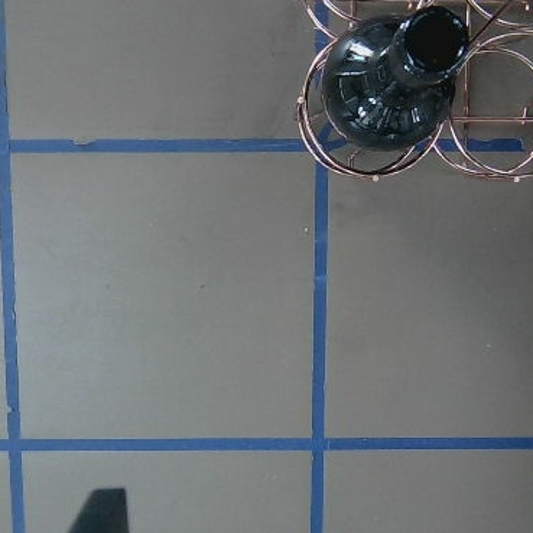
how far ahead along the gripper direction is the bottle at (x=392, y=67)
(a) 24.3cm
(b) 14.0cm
(b)
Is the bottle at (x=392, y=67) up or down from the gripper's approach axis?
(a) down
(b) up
(b)
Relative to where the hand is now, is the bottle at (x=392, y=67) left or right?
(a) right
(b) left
(a)
